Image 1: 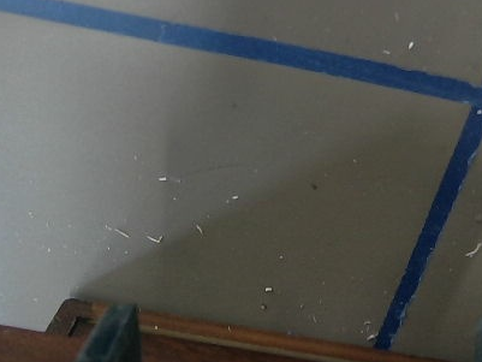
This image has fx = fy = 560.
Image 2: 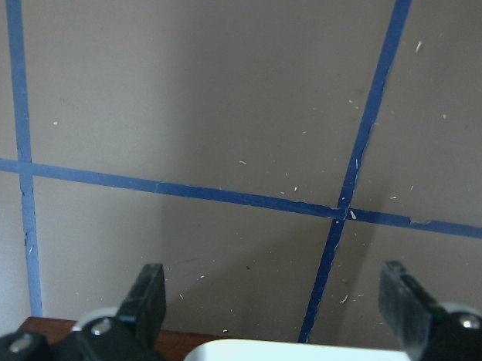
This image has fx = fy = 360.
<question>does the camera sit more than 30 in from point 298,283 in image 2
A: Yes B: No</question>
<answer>B</answer>
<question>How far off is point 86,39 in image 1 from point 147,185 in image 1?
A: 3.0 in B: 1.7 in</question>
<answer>A</answer>
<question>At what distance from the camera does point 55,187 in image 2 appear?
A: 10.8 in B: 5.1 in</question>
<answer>A</answer>
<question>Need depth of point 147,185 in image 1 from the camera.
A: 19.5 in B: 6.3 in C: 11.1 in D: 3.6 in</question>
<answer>C</answer>
